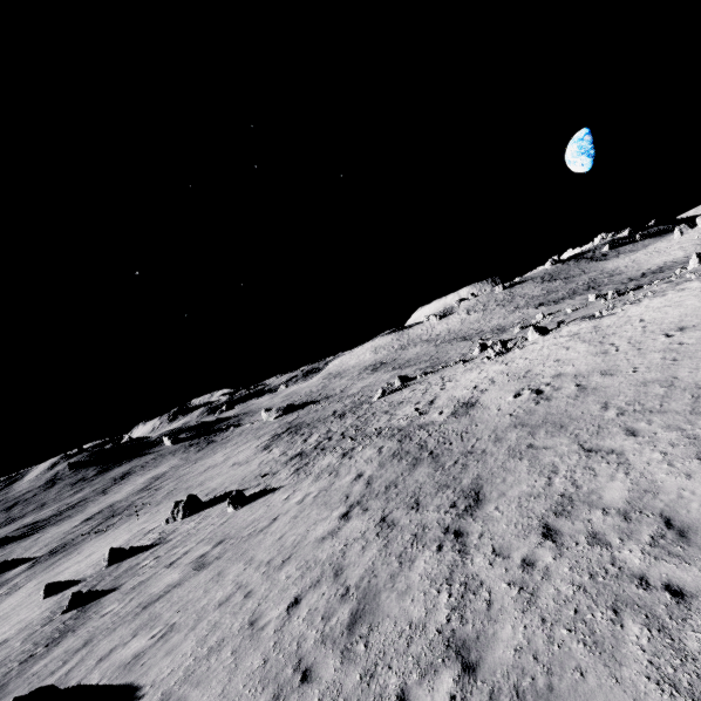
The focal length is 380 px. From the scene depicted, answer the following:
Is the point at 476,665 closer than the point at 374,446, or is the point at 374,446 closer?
the point at 476,665

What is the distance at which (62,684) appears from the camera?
9356mm

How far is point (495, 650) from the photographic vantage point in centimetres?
532

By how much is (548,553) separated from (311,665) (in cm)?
467

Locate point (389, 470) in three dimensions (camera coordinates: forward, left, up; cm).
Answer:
(1476, -155, -484)

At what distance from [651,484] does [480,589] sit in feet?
13.0

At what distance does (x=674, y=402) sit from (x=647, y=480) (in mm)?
3647

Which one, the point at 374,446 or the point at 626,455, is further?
the point at 374,446

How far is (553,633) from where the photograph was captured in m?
5.19

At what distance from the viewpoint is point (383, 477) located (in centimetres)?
1424

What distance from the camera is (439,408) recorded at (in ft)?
71.2

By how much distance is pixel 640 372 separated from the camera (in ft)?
41.4

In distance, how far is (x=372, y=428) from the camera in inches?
1001

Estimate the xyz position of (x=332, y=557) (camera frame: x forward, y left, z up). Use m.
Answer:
(9.85, 0.49, -5.55)

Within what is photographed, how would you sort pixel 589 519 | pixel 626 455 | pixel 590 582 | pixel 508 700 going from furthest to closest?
pixel 626 455
pixel 589 519
pixel 590 582
pixel 508 700

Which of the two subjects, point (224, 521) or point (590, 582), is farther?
point (224, 521)

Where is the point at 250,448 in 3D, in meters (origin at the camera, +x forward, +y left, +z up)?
(43.88, 11.80, -11.75)

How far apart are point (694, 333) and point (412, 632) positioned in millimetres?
14470

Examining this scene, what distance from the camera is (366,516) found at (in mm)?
11469

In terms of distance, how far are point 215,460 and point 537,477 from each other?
4300 cm

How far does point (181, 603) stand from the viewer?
11057 mm

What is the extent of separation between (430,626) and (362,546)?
3.69 meters

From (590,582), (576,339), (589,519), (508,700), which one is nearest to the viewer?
(508,700)
